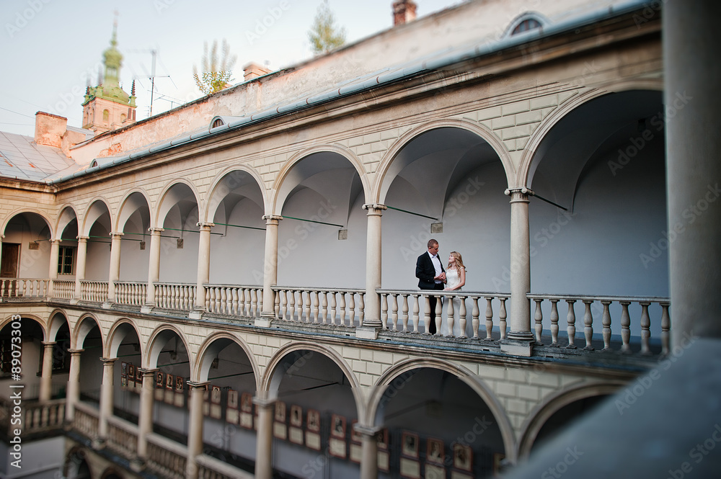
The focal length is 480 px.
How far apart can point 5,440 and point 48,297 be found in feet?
24.2

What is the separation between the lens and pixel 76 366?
630 inches

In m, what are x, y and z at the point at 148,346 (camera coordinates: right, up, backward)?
(-5.79, -2.93, -12.98)

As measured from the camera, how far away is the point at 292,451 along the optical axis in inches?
493

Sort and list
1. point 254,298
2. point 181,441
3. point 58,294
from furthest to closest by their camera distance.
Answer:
point 58,294
point 181,441
point 254,298

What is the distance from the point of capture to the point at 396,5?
12461 millimetres

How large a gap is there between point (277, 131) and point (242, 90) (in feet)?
17.9

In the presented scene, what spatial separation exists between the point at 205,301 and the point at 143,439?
427cm

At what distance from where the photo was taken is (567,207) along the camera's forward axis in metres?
9.66

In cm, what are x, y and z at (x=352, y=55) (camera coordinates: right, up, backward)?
(-21, 474, -1228)

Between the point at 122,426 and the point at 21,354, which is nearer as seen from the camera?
the point at 122,426

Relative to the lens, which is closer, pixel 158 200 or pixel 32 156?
pixel 158 200

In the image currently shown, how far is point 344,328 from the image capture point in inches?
345

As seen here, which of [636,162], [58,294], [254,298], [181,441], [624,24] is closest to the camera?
[624,24]

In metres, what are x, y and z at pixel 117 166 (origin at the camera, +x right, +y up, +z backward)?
(-7.32, 2.20, -14.37)

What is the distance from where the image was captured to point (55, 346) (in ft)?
60.2

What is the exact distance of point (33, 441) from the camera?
12.4 metres

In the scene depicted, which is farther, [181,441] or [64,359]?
[64,359]

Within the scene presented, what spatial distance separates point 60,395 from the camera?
1673cm

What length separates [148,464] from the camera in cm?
1209

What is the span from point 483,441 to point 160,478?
7.66 metres

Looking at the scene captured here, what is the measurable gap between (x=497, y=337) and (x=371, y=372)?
7.38 feet

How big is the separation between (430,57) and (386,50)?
161cm
